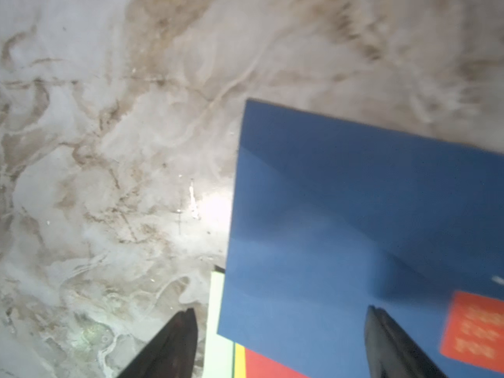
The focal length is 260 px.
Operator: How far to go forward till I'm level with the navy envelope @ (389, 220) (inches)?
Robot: 0.6
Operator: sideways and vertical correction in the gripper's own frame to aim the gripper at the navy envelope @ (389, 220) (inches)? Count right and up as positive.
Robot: 1.5, 1.2
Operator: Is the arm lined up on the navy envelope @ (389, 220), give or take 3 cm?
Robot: no
